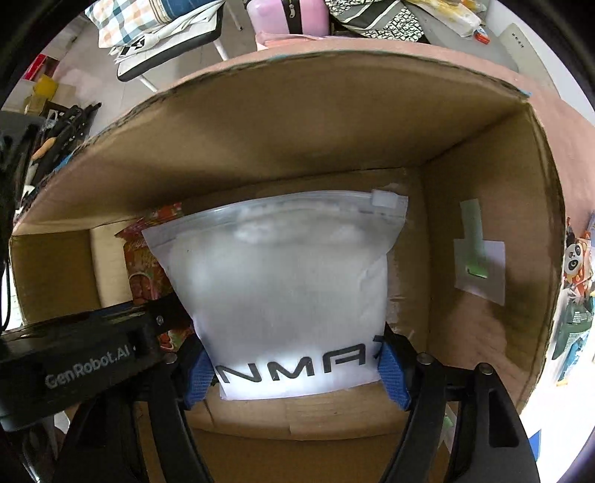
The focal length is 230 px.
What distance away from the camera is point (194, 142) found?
0.07 m

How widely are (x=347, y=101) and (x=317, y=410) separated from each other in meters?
0.22

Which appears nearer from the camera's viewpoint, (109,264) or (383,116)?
(383,116)

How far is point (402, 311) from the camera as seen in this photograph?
0.15m

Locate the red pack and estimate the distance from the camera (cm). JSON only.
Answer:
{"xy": [143, 268], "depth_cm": 12.1}

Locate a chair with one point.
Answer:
(167, 41)

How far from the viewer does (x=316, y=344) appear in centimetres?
8.6

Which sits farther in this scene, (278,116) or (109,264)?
(109,264)

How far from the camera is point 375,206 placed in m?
0.09

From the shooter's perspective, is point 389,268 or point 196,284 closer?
point 196,284

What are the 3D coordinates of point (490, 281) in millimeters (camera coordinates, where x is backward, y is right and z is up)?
(-82, 96, -14)

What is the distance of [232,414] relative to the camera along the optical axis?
0.591 feet

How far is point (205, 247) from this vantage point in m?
0.09

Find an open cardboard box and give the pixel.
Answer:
[483,156]

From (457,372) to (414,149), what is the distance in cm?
11.0

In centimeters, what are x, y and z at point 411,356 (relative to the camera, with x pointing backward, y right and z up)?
(-7.3, 4.4, -4.0)

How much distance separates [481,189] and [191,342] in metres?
0.15

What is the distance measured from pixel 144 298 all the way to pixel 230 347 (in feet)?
0.27

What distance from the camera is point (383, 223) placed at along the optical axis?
0.285 feet

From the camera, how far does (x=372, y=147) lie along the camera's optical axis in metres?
0.10

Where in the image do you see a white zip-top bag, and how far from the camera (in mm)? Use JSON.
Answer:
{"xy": [290, 282], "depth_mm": 86}
